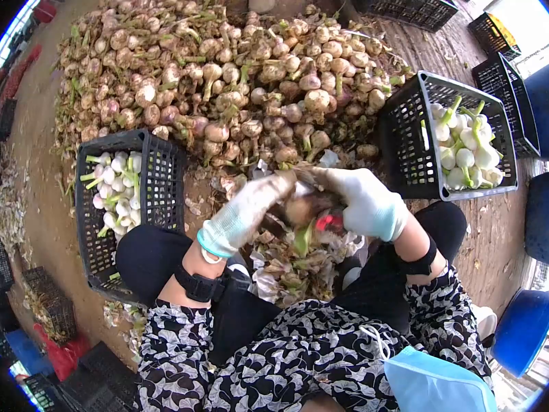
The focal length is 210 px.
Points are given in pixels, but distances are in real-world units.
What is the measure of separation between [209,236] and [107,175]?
492 millimetres

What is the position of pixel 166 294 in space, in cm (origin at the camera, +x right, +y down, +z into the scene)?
(-14.3, 11.8, 23.6)

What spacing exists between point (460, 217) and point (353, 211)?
28.2cm

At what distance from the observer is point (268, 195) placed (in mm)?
242

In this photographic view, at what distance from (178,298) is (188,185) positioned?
1.490 ft

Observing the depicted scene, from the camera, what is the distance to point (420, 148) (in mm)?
381

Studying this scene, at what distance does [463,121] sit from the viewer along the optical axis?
0.364m

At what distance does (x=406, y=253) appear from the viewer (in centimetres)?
22.7

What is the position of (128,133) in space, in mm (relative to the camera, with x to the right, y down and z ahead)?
(-356, -171, 401)

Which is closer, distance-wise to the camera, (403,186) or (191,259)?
(191,259)

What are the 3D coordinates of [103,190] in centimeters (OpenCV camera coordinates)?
(-52.4, -3.9, 48.7)

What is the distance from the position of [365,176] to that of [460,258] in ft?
2.253

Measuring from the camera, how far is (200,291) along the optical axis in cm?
23.9

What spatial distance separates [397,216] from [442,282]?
5.25 inches

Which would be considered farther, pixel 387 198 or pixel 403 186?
pixel 403 186

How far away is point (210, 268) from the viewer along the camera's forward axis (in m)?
0.246

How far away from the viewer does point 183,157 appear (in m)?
0.612

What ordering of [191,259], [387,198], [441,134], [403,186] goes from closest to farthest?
1. [387,198]
2. [191,259]
3. [441,134]
4. [403,186]

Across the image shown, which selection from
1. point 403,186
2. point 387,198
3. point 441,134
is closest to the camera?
point 387,198

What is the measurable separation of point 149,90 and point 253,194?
47.1 cm

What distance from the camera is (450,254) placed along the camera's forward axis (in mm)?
302

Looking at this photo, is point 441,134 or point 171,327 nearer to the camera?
point 171,327

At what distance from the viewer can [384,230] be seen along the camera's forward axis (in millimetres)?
220
